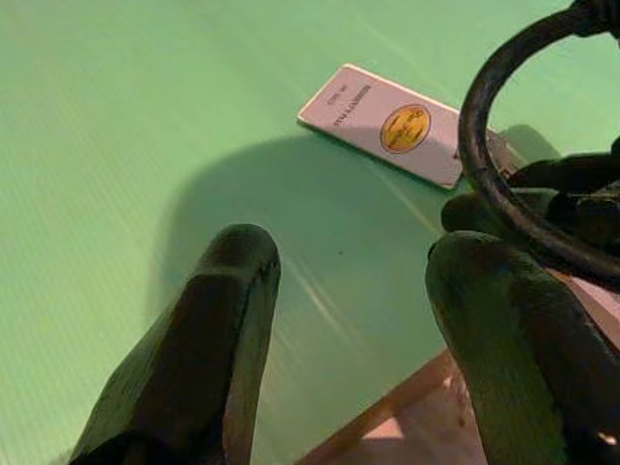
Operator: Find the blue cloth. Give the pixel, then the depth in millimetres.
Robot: This photo doesn't show any blue cloth.
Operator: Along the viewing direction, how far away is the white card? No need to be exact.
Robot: 249 millimetres
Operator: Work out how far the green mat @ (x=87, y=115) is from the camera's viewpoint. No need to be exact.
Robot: 254 millimetres
